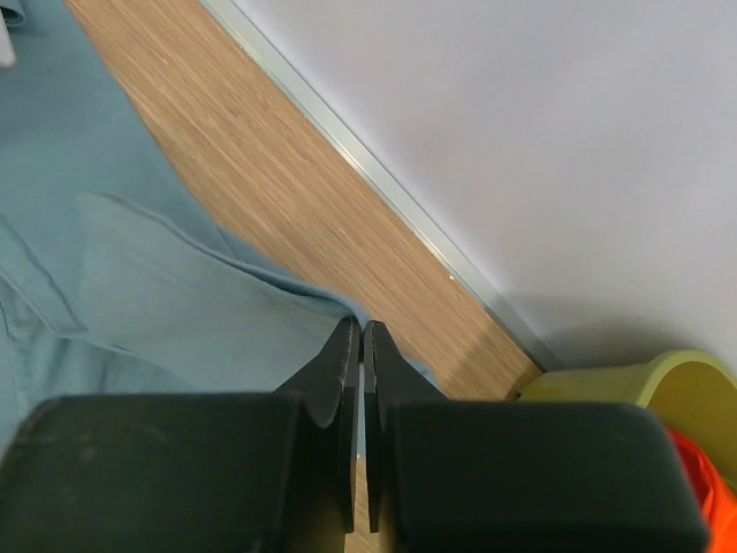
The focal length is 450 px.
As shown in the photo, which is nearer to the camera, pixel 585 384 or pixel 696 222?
pixel 696 222

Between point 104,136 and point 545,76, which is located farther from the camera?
point 104,136

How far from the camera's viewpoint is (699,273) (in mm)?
335

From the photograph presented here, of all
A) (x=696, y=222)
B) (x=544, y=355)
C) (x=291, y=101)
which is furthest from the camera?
(x=544, y=355)

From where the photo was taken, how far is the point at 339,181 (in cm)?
44.0

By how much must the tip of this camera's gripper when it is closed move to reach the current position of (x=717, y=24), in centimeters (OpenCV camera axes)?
(17.9, -14.5, 7.8)

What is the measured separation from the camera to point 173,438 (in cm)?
3.3

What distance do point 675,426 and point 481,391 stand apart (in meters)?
0.19

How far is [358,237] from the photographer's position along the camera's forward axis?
1.438 feet

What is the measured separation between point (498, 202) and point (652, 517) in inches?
15.91

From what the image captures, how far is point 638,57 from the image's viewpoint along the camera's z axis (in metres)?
0.26

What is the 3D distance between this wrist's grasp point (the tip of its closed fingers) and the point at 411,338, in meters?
0.30

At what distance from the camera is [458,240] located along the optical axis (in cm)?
48.4

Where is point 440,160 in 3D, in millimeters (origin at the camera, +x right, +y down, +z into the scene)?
(65, -107, 420)

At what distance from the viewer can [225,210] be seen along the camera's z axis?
0.39 metres

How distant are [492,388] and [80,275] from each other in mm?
390

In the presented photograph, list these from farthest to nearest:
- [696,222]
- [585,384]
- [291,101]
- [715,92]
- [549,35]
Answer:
1. [291,101]
2. [585,384]
3. [696,222]
4. [549,35]
5. [715,92]

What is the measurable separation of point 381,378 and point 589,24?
27.0 centimetres

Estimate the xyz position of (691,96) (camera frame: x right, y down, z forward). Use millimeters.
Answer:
(184, -103, 256)

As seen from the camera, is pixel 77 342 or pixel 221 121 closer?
pixel 77 342

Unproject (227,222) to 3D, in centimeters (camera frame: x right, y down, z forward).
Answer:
(-12.3, -4.6, 38.9)

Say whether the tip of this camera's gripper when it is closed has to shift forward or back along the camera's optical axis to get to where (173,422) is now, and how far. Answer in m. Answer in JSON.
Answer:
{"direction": "back", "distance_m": 0.116}

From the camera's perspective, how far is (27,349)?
1.042 ft

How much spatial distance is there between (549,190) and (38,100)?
1.344 feet

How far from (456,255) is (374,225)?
9.9 centimetres

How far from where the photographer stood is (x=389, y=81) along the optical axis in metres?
0.39

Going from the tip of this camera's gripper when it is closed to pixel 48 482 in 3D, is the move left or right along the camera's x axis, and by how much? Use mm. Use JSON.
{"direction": "left", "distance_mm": 19}
